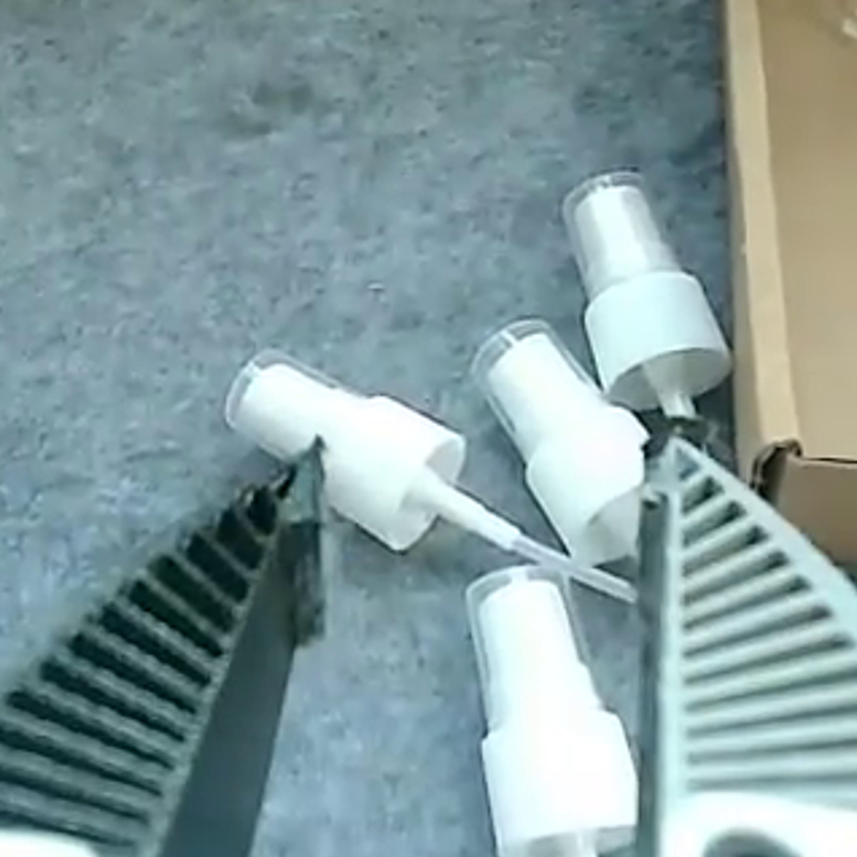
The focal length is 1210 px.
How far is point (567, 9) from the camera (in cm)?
28.1
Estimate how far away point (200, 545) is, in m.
0.117
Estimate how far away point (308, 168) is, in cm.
27.1
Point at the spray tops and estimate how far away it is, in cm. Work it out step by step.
Position in the image: (561, 443)
Edge pixels: (526, 467), (619, 407)
Size in the image = √((619 − 526)² + (467 − 407)²) = 111 px
Actual size ≈ 1.9 cm
Distance from the camera = focal length × actual size ÷ size in the image = 1210 × 1.9 ÷ 111 = 20.7 cm
